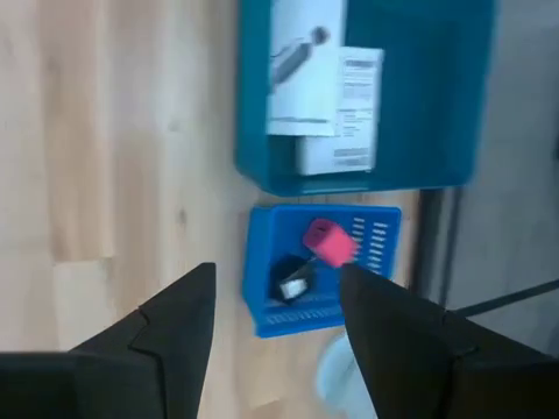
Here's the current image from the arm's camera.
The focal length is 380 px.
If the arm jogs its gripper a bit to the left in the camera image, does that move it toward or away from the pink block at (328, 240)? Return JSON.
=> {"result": "away from"}
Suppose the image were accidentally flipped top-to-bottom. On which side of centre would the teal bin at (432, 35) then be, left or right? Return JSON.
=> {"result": "right"}
